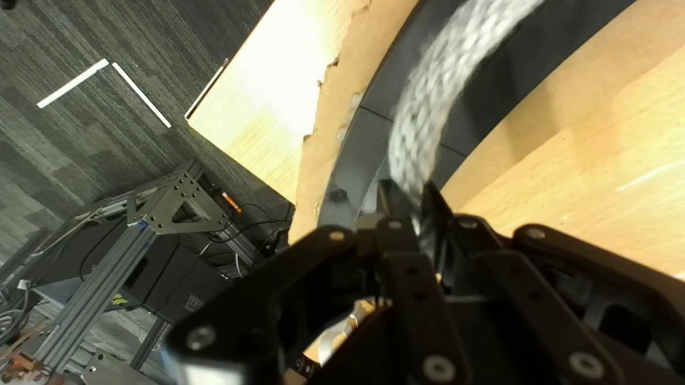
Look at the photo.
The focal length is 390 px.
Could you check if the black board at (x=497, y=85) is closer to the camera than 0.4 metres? yep
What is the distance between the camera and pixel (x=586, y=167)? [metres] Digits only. 0.277
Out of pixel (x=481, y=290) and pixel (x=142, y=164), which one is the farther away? pixel (x=142, y=164)
